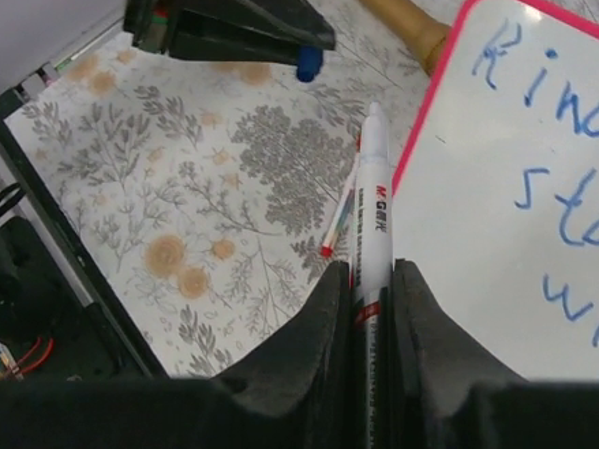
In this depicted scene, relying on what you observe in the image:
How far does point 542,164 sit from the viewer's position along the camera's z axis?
0.323 m

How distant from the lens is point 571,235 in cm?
32.5

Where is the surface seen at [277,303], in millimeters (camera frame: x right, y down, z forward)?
(-17, 67, 515)

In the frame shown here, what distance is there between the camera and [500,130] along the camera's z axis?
0.333 m

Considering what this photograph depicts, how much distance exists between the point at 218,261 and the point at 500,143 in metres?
0.292

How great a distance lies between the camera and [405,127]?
0.540 meters

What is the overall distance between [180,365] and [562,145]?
361mm

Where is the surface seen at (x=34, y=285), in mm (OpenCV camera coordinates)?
(-221, 51, 531)

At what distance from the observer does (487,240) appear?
363 millimetres

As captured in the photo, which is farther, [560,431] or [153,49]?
[153,49]

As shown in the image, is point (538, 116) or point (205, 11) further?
point (538, 116)

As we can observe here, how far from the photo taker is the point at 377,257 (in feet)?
0.452

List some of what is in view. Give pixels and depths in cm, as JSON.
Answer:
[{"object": "white marker", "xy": [373, 189], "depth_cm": 15.6}]

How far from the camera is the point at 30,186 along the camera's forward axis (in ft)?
2.098

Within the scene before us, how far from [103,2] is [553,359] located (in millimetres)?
665

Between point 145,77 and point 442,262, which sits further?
point 145,77

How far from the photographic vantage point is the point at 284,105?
22.96 inches

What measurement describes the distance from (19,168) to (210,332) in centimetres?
29.6
